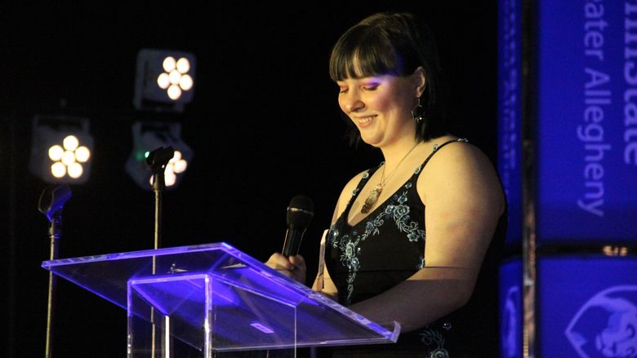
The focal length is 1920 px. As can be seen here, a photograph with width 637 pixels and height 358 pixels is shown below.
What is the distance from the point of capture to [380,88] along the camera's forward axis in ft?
14.2

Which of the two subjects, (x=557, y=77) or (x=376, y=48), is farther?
(x=557, y=77)

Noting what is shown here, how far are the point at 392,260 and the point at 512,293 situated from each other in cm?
474

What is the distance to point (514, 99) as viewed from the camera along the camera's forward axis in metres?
8.49

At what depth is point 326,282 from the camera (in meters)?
4.43

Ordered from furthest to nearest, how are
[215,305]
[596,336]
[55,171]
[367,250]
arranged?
[55,171]
[596,336]
[367,250]
[215,305]

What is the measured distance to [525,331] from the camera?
8.09m

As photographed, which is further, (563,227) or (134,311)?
(563,227)

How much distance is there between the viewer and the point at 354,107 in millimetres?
4410

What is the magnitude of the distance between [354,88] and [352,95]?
0.02 metres

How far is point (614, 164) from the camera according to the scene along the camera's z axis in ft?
26.4

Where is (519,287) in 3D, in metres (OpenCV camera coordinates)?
(0.87, 0.47, 8.34)

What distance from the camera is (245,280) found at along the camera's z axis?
2891 millimetres

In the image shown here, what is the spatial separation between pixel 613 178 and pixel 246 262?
18.1 ft

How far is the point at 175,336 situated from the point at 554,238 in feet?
16.7

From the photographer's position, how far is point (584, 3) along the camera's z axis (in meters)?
8.17

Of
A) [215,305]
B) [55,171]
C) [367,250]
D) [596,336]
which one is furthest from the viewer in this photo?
[55,171]

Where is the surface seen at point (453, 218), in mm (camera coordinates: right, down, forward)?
(263, 78, 3740)

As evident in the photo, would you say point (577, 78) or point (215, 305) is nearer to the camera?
point (215, 305)

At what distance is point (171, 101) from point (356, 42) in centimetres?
632

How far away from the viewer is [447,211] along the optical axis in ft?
12.4

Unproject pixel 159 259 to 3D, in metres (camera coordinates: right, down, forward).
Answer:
(-0.24, 0.12, 2.87)

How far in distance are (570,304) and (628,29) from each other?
1.18 m
